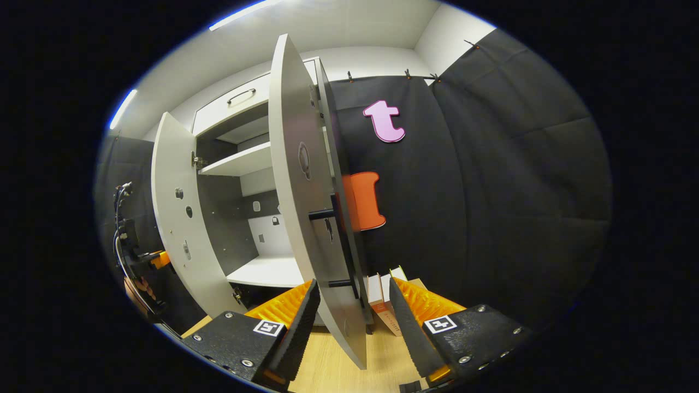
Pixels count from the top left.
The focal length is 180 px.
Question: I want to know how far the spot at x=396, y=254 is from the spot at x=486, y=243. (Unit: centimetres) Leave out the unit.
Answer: 50.1

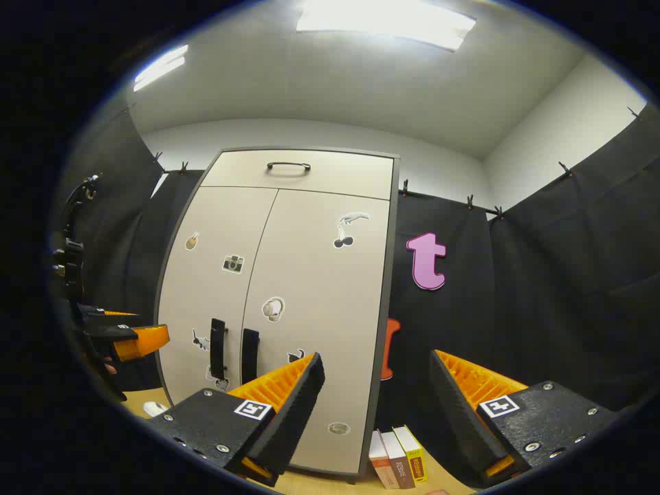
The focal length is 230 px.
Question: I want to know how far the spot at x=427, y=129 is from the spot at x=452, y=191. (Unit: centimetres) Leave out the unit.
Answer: 88.3

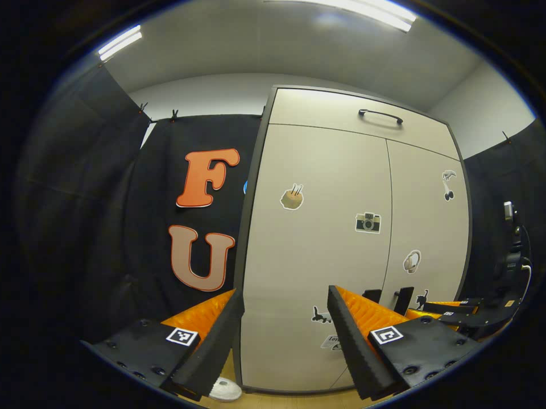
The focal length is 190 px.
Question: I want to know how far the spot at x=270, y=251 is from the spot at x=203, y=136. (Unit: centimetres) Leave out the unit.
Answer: 78.2

